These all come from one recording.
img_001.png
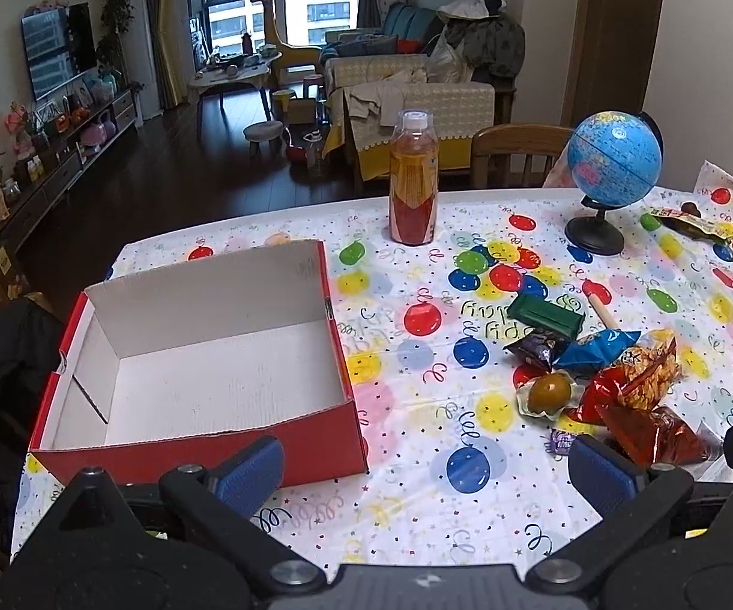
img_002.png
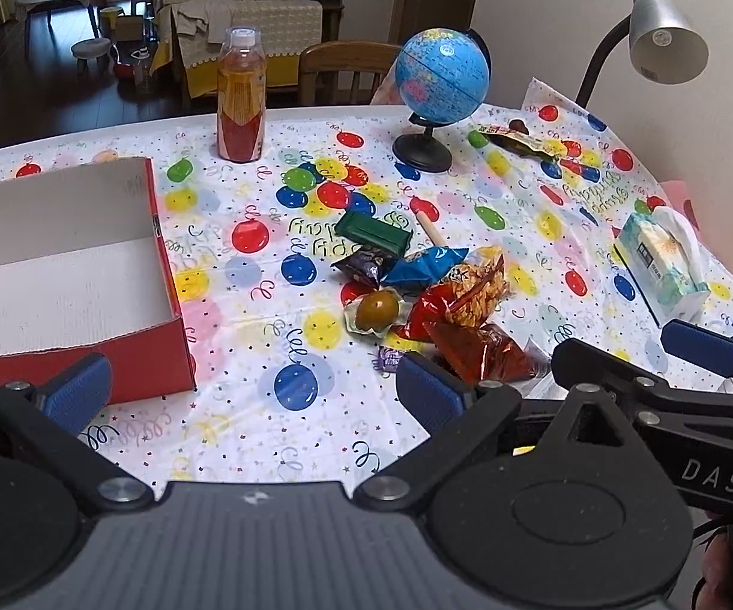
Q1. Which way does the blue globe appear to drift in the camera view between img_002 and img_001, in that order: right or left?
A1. Right.

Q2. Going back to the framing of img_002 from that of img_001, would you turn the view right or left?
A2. Right.

